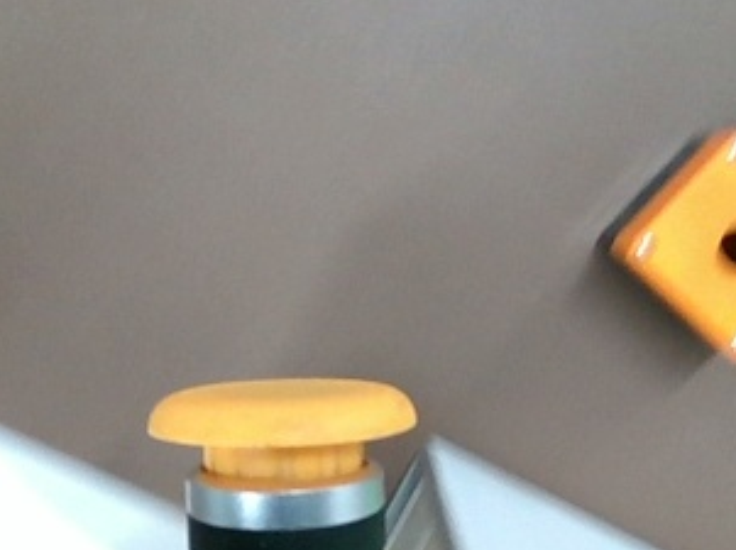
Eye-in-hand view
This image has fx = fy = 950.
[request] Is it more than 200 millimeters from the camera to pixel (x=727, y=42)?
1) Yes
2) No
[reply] 1)
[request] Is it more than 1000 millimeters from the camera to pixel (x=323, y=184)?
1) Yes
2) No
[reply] 2)
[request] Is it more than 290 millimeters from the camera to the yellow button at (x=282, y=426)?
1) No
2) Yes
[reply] 1)
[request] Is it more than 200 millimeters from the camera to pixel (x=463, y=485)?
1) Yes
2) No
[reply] 1)
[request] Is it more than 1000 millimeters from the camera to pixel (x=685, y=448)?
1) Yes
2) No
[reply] 2)
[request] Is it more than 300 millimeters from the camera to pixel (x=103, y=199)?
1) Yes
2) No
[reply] 1)
